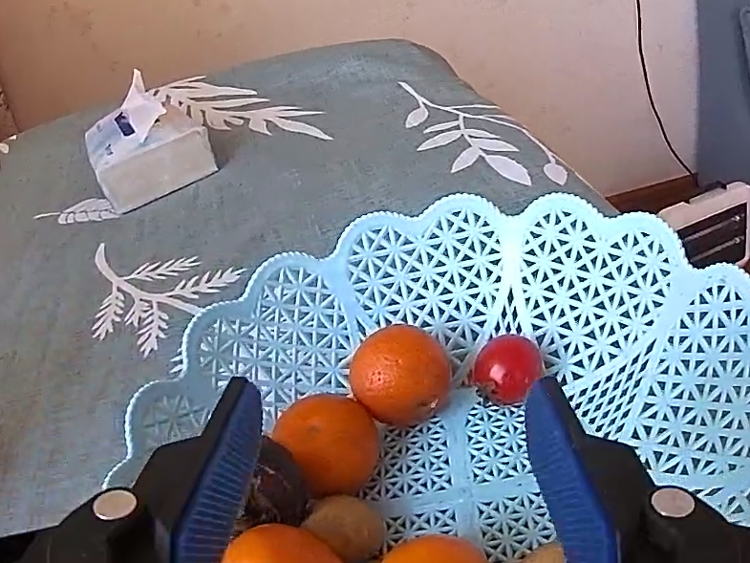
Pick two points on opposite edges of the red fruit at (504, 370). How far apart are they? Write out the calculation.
Actual size: about 2.7 cm
Edge pixels: (484, 397), (529, 339)
Size in the image = sqrt((529 - 484)^2 + (397 - 339)^2) = 73 px
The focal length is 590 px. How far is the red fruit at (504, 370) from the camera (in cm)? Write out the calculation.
Distance = focal length * actual size / size in the image = 590 * 2.7 / 73 = 21.8 cm
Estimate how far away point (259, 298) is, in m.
0.23
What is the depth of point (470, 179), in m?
0.37
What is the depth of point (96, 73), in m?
1.14
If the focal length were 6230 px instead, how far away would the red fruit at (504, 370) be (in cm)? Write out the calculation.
Distance = focal length * actual size / size in the image = 6230 * 2.7 / 73 = 230.4 cm
